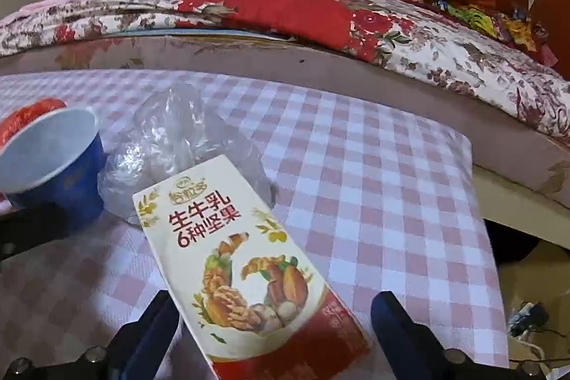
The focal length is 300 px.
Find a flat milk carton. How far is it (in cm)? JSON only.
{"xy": [251, 284], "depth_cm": 9.9}
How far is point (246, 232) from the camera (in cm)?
11.1
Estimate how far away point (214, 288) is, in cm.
10.0
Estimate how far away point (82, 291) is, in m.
0.127
